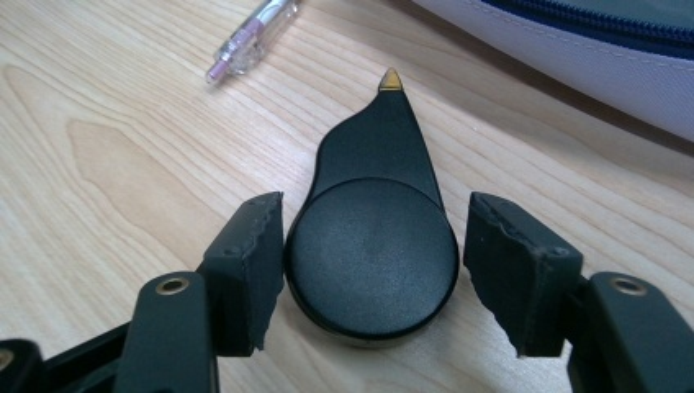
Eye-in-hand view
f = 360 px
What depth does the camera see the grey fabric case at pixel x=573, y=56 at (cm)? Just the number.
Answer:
11.1
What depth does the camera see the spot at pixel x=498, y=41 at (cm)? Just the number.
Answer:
12.9
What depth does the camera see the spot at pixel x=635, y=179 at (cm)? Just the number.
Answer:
12.2
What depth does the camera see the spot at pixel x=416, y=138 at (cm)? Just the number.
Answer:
10.7
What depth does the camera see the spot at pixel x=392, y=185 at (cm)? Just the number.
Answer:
9.5
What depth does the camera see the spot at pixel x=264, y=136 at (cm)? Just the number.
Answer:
14.1
